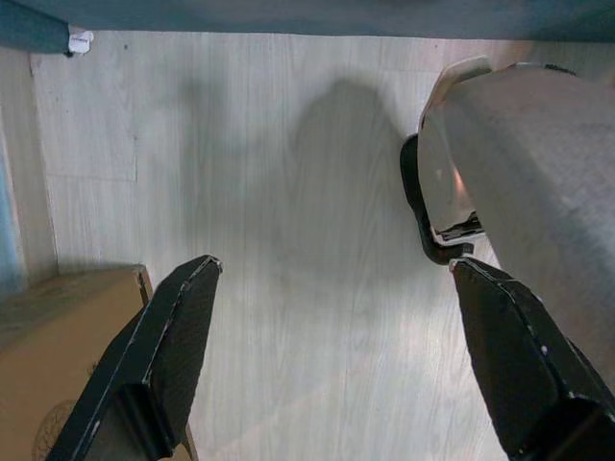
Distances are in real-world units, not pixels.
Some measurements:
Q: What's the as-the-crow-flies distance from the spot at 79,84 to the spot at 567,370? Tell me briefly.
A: approx 696 mm
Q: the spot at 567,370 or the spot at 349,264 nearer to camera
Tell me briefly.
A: The spot at 567,370 is closer to the camera.
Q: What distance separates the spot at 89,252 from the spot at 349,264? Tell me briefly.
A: Estimated: 430 mm.
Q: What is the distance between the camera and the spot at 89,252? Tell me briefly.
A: 650 mm or so.
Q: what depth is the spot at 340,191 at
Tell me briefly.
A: The depth is 591 mm.
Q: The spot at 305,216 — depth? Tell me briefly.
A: It's about 605 mm away.
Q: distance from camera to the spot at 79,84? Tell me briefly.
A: Roughly 588 mm from the viewpoint.
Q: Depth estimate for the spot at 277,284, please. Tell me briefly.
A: About 631 mm.
